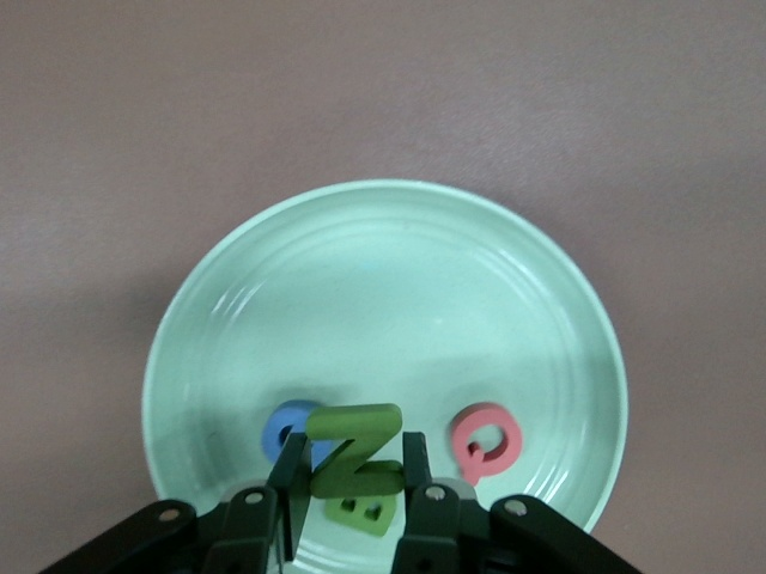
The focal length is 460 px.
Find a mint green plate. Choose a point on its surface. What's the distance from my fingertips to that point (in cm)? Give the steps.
Where the fingertips would meet: pixel (355, 457), depth ≈ 16.4 cm
Mint green plate: pixel (413, 295), depth ≈ 20.4 cm
Forward = object depth − fingertip depth = 20.4 − 16.4 = 4.0 cm
Right of the fingertips ≈ 2.3 cm
Down from the fingertips ≈ -5.7 cm
Distance = √(forward² + right² + down²) = √(4.0² + 2.3² + (-5.7)²) = 7.3 cm
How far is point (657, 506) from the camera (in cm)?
22.3
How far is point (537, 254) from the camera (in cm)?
18.4
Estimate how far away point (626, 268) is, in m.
0.207
